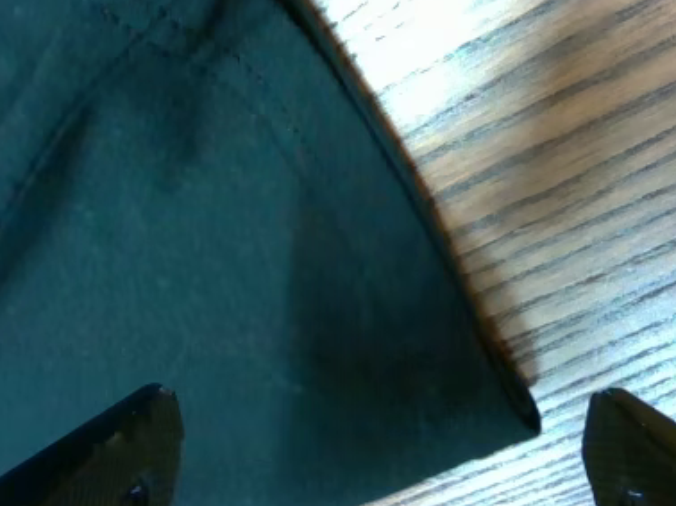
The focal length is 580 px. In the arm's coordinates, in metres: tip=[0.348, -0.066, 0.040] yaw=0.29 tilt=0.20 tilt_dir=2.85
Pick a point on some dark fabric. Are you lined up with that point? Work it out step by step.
Dark fabric: pixel (122, 215)
Spot straight below the gripper: (415, 288)
Gap right in the image ~ -0.075 m
Gap up in the image ~ 0.015 m
Image right, in the arm's axes = (cos(yaw), sin(yaw)) = (cos(0.29), sin(0.29)) = (0.958, 0.286)
Image up, in the arm's axes = (-sin(yaw), cos(yaw)) = (-0.286, 0.958)
Move = gap right * image right + gap up * image up = -0.075 * (0.958, 0.286) + 0.015 * (-0.286, 0.958) = (-0.076, -0.007) m
Goal = tip + move = (0.348, -0.066) + (-0.076, -0.007) = (0.272, -0.073) m
Length of the move = sqrt((-0.076)**2 + (-0.007)**2) = 0.076 m
Lined up (within 0.02 m)? 0.076 >= 0.02, so no
